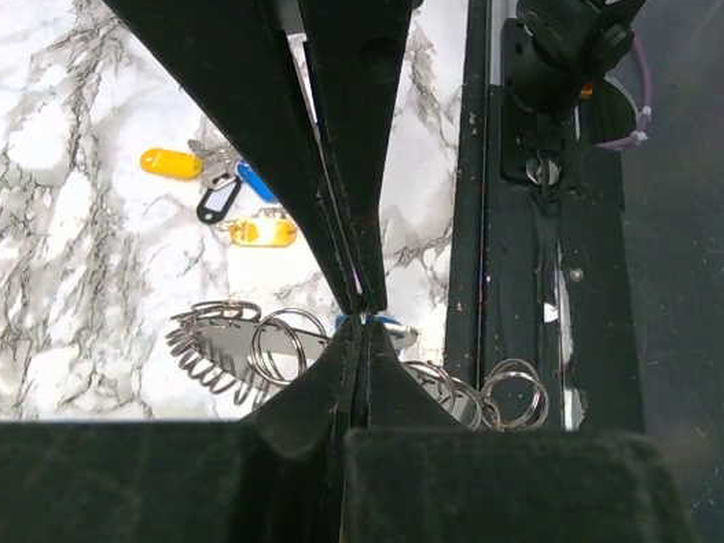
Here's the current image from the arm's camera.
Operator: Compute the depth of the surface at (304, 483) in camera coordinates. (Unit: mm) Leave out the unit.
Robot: 47
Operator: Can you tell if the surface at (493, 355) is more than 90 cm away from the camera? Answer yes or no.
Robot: No.
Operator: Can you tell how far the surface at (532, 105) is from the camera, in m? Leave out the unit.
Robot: 0.484
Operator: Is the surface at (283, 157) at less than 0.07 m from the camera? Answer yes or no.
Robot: No.
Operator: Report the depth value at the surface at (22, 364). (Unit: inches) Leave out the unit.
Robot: 14.1
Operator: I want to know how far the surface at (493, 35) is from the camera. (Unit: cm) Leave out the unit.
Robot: 54.2
